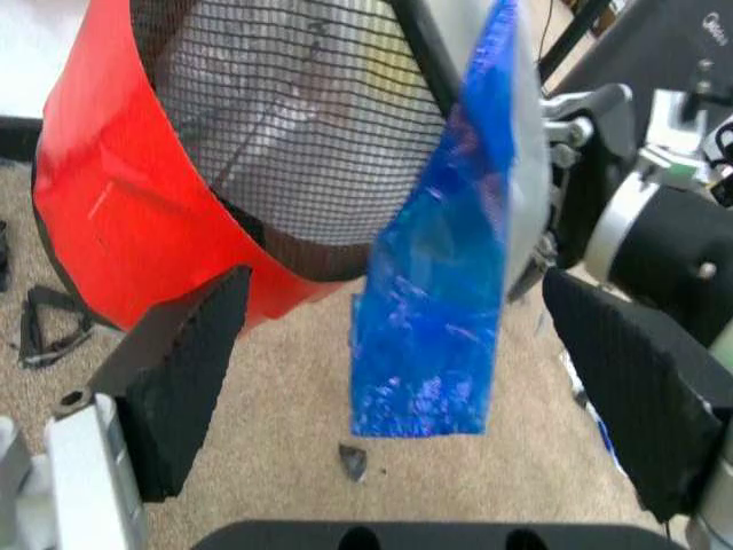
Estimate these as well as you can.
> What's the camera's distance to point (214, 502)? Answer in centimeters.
That's 38.7 cm.
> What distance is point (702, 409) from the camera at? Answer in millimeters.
Depth: 70 mm.
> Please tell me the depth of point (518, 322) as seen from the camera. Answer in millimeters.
836 mm, roughly.
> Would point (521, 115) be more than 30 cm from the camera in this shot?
no
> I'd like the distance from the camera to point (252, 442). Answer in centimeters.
About 43.3 cm.
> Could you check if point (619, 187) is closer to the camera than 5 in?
no
